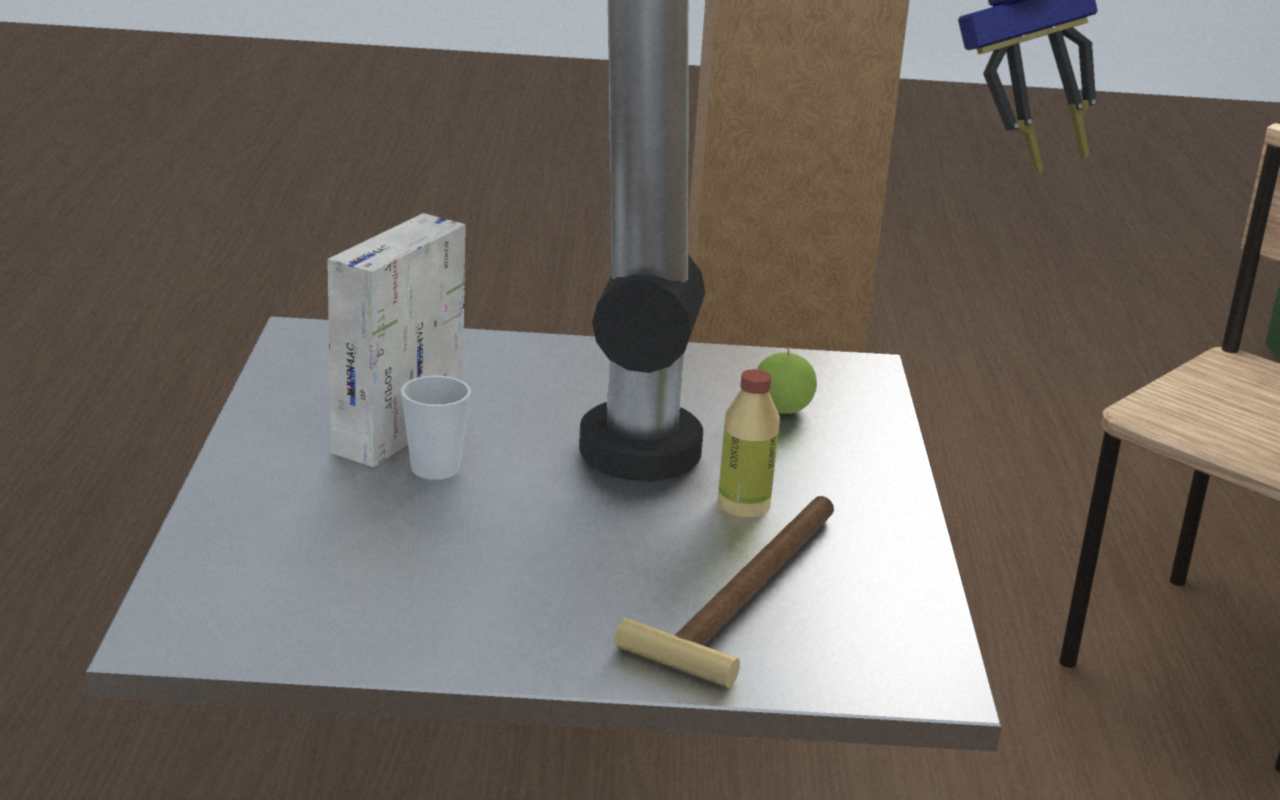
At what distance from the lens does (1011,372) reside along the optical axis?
13.041 feet

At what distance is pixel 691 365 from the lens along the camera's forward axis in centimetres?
211.2

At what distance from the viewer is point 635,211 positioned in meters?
1.75

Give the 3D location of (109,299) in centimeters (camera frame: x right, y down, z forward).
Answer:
(-120.8, -22.9, 404.1)

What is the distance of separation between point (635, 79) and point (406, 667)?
0.59m

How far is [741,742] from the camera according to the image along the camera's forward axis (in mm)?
2694

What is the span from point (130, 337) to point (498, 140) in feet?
5.48

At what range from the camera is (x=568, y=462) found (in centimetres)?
187.4

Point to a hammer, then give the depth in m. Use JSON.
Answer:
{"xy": [722, 607], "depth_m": 1.595}

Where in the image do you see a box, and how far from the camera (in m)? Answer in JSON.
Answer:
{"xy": [392, 329], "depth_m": 1.802}

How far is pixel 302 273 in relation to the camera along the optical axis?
4.25 meters

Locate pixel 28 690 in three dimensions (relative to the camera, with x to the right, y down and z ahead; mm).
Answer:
(-933, 443, 2705)

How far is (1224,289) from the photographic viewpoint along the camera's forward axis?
4512 millimetres

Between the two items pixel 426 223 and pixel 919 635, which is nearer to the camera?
pixel 919 635

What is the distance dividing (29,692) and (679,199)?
1.50 m

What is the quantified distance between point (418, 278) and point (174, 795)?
1.06 m

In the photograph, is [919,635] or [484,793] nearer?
[919,635]

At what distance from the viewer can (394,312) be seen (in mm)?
1797

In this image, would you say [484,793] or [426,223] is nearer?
[426,223]
